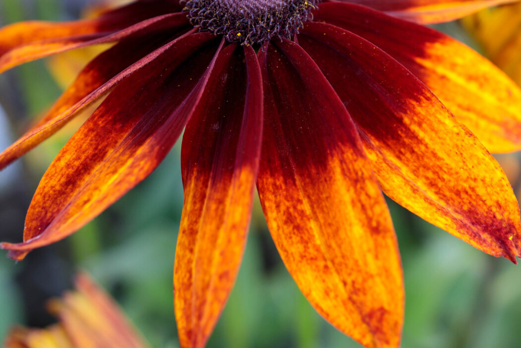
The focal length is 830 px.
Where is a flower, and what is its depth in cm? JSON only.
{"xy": [272, 97], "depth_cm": 11.7}
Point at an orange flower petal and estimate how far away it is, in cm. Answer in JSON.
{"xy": [217, 195], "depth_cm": 10.5}
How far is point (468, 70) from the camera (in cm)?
12.1
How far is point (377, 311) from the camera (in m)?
0.102
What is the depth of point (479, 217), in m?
0.108
